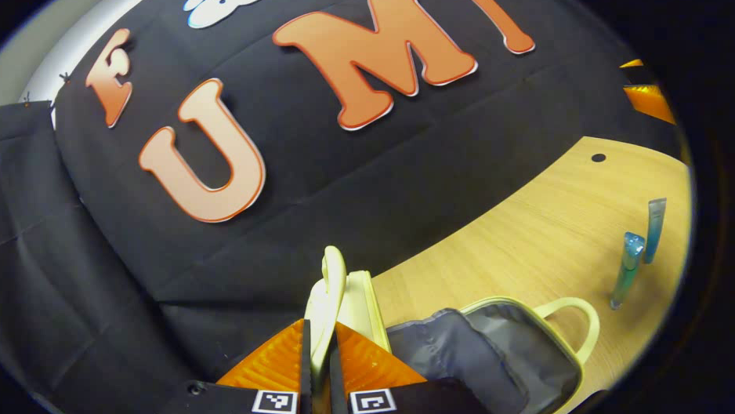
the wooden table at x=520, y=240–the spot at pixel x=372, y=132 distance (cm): 42.9
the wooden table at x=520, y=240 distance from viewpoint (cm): 49.6
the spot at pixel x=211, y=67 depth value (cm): 39.5
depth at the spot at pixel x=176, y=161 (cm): 45.6
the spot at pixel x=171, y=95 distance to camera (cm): 40.2
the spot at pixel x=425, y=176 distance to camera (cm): 56.4
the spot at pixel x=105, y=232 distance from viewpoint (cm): 45.6
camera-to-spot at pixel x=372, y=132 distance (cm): 50.5
